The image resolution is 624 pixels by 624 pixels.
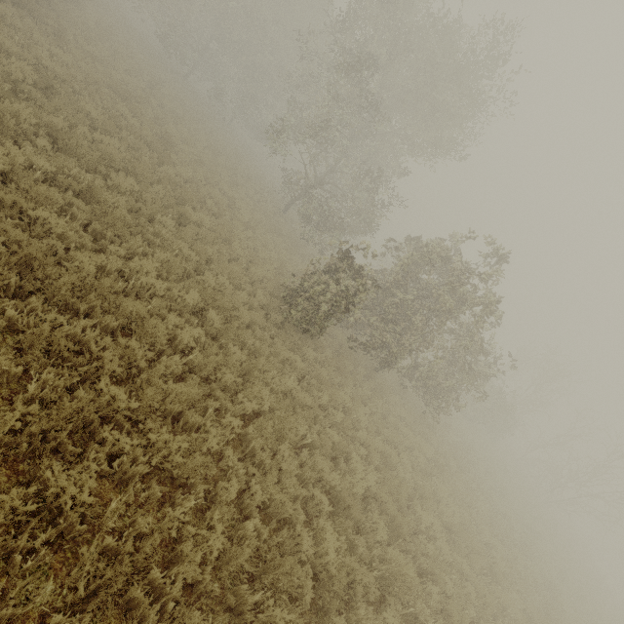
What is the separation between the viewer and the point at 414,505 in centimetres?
984

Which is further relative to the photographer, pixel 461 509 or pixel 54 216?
pixel 461 509

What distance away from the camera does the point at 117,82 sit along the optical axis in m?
14.3

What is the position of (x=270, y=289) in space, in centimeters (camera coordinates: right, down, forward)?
(-160, -88, 1202)

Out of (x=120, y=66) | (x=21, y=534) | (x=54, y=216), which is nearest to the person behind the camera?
(x=21, y=534)

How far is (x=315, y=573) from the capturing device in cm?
569

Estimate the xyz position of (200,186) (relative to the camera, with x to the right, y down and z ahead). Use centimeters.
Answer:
(-514, -577, 1437)

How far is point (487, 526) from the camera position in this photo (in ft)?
44.2

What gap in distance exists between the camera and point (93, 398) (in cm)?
434

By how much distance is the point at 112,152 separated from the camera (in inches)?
365

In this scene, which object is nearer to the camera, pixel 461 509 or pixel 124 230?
pixel 124 230

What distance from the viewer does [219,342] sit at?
772 centimetres

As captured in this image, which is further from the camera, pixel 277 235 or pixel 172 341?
pixel 277 235

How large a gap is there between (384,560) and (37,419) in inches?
285

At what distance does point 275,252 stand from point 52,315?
12.7 meters

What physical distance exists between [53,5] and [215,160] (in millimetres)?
9313

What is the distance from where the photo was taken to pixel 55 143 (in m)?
8.08

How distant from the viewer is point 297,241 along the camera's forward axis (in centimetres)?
2298

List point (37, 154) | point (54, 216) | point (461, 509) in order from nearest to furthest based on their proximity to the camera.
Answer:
point (54, 216), point (37, 154), point (461, 509)
